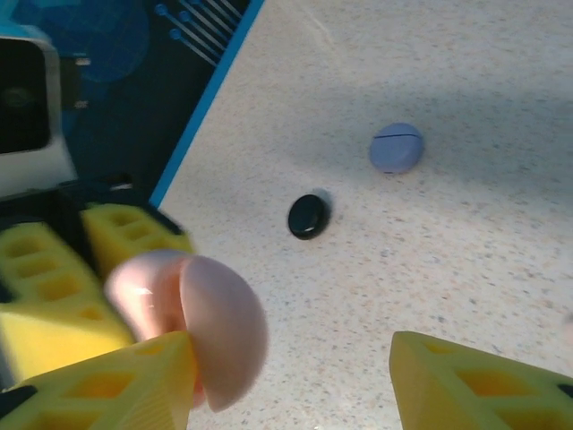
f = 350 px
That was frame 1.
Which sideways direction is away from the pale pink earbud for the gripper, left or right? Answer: Right
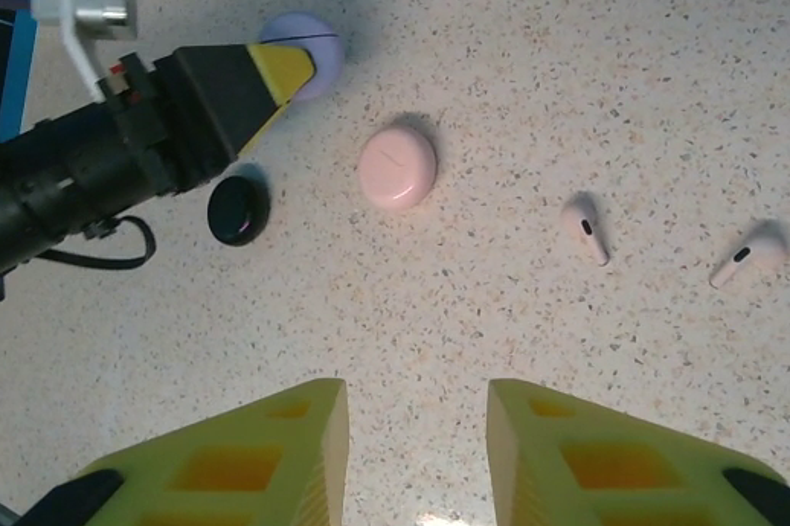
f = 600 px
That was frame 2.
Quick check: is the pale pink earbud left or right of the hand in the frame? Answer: Right
